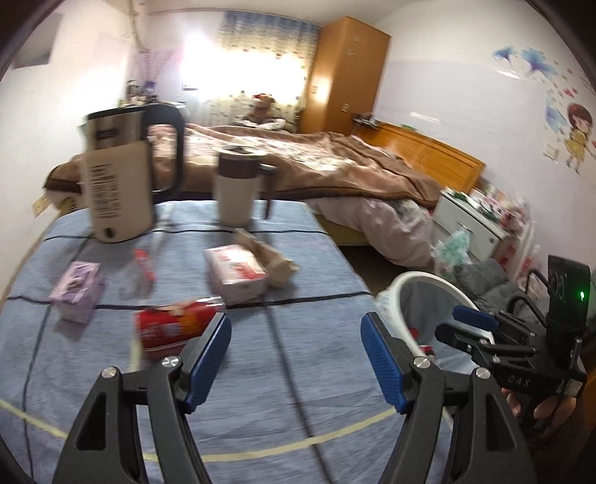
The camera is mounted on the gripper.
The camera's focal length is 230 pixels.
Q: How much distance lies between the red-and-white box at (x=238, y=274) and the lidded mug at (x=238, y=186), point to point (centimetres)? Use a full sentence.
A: distance from the red-and-white box at (x=238, y=274) to the lidded mug at (x=238, y=186) is roughly 17.1cm
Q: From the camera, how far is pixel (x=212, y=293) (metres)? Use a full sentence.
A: The range from the camera to pixel (x=212, y=293) is 0.269m.
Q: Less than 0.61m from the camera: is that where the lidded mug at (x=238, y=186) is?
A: Yes
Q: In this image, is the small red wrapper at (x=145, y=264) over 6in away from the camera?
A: Yes
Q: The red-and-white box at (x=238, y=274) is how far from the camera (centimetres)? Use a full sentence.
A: In camera coordinates, the red-and-white box at (x=238, y=274) has a depth of 26.2cm.
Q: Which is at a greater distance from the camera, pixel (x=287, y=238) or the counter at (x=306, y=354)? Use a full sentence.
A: Of pixel (x=287, y=238) and the counter at (x=306, y=354), the one with the larger depth is pixel (x=287, y=238).
